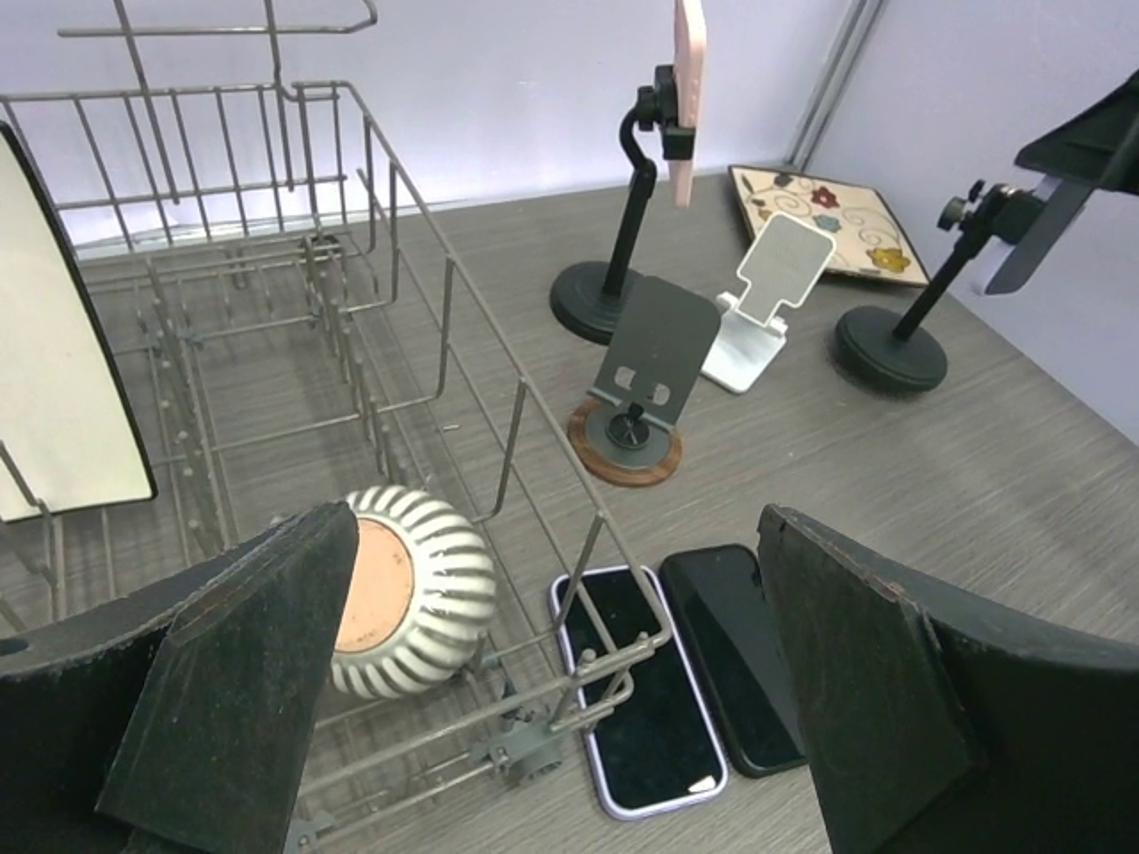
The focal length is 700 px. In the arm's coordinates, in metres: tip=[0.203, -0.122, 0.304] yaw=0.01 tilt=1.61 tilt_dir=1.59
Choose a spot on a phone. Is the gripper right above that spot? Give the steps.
Phone: at (714, 586)
Where the gripper would land: (464, 834)
Gap right in the picture ≈ 0.157 m
Gap up in the picture ≈ 0.154 m
Picture right, in the arm's axes = (cos(yaw), sin(yaw)) = (cos(0.01), sin(0.01)) = (1.000, 0.010)
Picture up, in the arm's axes = (-sin(yaw), cos(yaw)) = (-0.010, 1.000)
Move = gap right × picture right + gap up × picture up = 0.157 × (1.000, 0.010) + 0.154 × (-0.010, 1.000) = (0.155, 0.156) m
New position = tip + move = (0.203, -0.122) + (0.155, 0.156) = (0.358, 0.034) m
Distance to move = √(0.155² + 0.156²) = 0.220 m
Lined up (within 0.02 m)? 0.220 ≥ 0.02, so no
